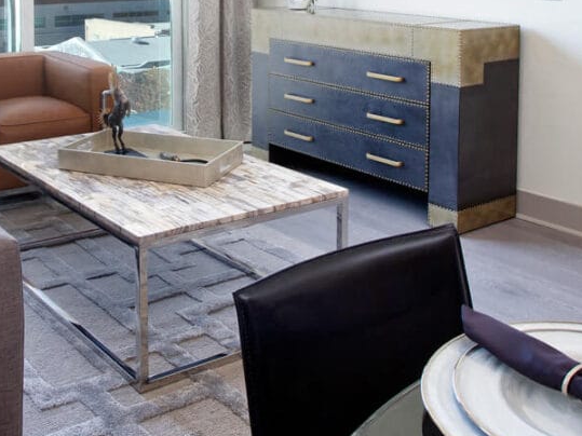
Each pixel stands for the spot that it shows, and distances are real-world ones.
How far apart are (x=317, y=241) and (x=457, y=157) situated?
2.29 feet

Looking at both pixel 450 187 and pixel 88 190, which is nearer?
pixel 88 190

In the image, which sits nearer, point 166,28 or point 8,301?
point 8,301

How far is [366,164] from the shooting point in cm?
437

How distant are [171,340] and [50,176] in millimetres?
679

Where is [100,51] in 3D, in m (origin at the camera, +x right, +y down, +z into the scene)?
(-1.15, -1.01, 5.32)

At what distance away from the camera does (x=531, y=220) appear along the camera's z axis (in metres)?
4.27

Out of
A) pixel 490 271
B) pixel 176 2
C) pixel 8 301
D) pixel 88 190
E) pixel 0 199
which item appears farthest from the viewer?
pixel 176 2

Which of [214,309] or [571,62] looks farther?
[571,62]

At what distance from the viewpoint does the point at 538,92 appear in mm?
4128

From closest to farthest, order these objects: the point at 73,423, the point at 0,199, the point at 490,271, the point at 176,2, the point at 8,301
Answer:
the point at 8,301 → the point at 73,423 → the point at 490,271 → the point at 0,199 → the point at 176,2

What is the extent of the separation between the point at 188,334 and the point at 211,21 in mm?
2892

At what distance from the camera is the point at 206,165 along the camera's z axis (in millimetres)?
2918

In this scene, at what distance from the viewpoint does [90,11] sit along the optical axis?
17.0 ft

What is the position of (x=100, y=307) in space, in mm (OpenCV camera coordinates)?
(-655, 301, 3111)

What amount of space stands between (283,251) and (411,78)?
0.99 metres

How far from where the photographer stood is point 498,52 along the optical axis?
4.03 m

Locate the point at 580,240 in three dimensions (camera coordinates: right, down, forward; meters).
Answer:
(1.21, 0.08, 4.01)

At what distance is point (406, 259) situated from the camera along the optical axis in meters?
1.42

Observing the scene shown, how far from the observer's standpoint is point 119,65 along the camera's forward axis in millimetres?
5418

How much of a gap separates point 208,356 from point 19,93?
2.38 metres

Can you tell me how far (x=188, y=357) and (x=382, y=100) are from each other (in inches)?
74.3

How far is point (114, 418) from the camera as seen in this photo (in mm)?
2421
